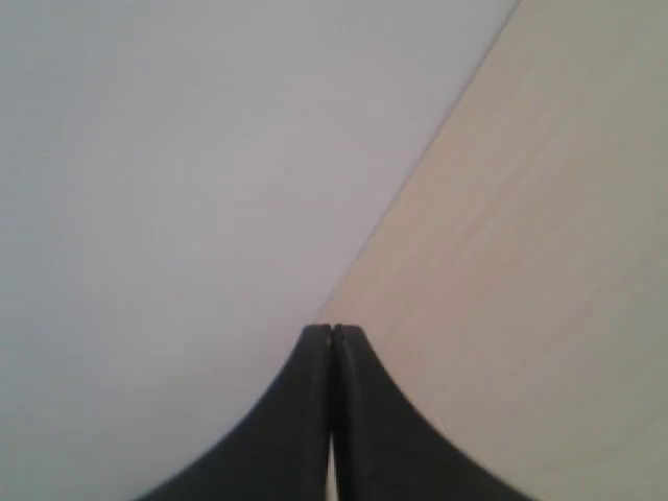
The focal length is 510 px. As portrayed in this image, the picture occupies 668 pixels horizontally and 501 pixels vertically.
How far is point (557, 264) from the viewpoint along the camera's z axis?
35.7 centimetres

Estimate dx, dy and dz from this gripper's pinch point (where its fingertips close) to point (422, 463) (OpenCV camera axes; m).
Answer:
(0.010, -0.001, -0.053)

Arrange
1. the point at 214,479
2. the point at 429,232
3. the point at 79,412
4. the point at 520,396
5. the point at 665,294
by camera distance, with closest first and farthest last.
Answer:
1. the point at 214,479
2. the point at 665,294
3. the point at 520,396
4. the point at 429,232
5. the point at 79,412

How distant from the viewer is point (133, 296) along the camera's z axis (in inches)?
18.54

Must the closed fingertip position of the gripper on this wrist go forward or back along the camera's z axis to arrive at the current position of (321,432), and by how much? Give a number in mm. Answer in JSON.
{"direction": "back", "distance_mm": 43}

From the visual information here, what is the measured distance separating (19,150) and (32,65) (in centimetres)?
6.4

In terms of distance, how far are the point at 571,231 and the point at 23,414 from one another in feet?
1.790

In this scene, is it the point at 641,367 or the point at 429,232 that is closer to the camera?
the point at 641,367

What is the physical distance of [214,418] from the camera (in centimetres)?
65.9

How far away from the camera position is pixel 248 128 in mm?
396

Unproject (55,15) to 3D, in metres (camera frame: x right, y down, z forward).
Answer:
(-0.162, -0.124, 0.304)

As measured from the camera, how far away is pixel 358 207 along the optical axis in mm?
497

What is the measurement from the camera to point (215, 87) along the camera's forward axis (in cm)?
36.5

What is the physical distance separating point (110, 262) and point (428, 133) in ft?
0.981

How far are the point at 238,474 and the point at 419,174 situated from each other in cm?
44.4

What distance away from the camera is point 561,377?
1.157 ft

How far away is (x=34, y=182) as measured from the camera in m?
0.367

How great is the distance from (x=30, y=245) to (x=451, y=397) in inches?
14.27

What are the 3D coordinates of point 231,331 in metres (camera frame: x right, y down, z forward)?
(-0.108, 0.113, 0.555)

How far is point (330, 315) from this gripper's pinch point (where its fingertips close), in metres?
0.518

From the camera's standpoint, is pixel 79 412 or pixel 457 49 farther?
pixel 79 412

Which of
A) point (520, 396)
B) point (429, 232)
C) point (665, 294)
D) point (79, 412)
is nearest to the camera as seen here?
point (665, 294)

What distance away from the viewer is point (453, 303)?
446 millimetres

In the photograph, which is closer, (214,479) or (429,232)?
(214,479)

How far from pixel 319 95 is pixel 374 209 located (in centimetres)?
14.7

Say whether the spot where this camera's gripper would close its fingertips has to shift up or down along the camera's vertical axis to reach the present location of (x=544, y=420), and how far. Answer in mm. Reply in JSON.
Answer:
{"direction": "down", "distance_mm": 103}

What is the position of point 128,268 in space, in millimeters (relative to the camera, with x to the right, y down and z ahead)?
(-176, 36, 448)
